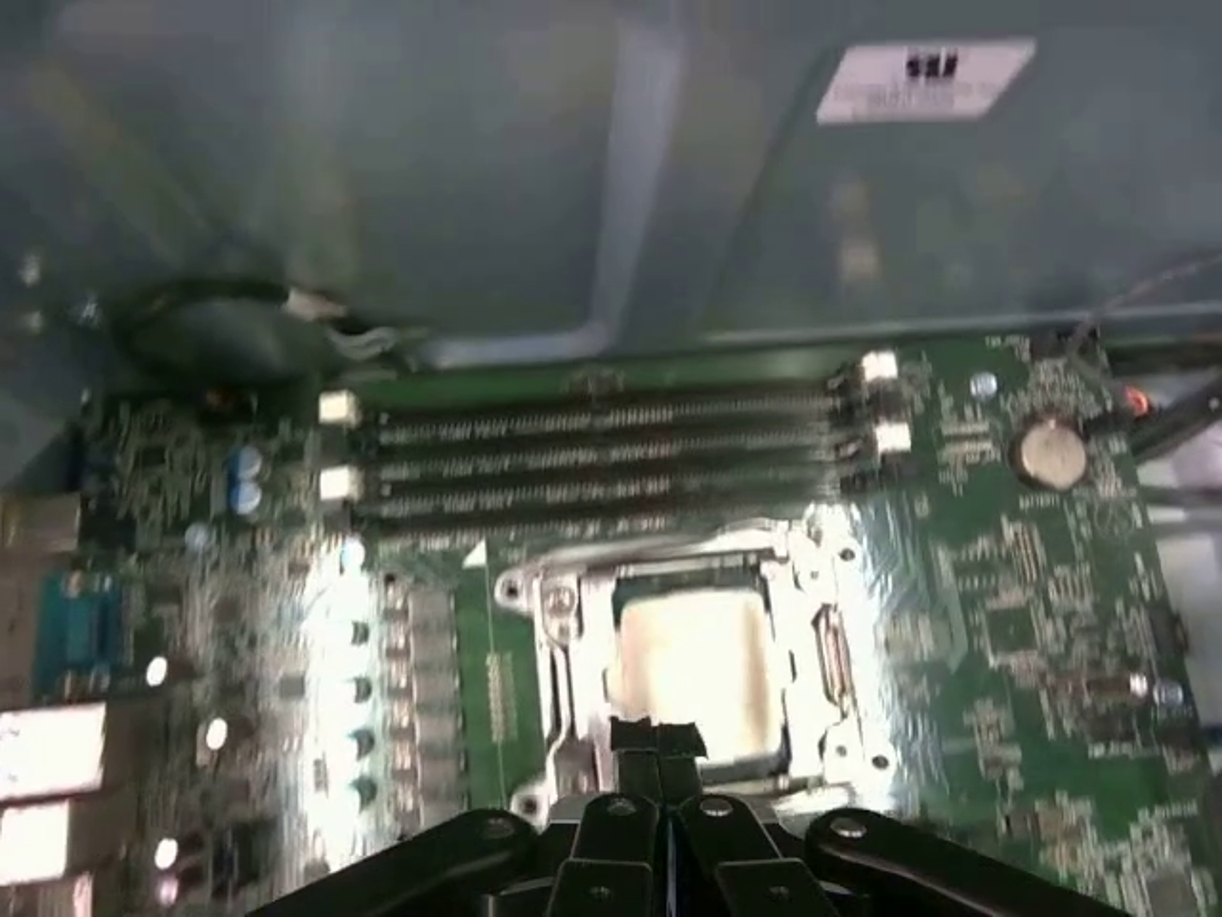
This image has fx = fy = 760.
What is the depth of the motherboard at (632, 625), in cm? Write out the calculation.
Real span ~ 30.8 cm
Endpoints: (41, 624), (1177, 626)
Apparent span = sqrt((1177 - 41)**2 + (626 - 624)**2) = 1136 px
Distance = focal length * real span / apparent span = 760 * 30.8 / 1136 = 20.6 cm
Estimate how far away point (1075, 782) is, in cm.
20.8
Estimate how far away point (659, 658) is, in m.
0.199
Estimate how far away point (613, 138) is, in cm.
13.0
